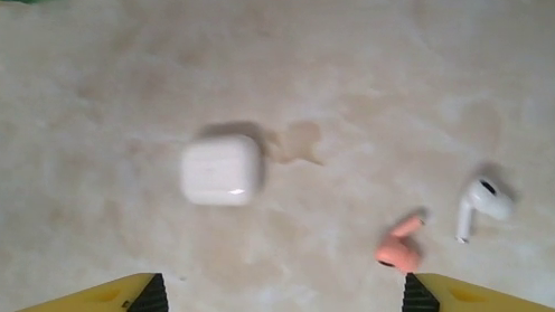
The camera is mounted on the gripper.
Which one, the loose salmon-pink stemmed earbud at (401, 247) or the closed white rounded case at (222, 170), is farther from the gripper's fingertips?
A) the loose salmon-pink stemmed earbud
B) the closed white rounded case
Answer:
B)
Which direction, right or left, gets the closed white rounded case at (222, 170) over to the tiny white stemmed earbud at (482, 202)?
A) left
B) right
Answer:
B)
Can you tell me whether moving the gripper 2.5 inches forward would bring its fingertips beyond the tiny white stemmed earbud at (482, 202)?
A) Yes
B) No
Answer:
B)
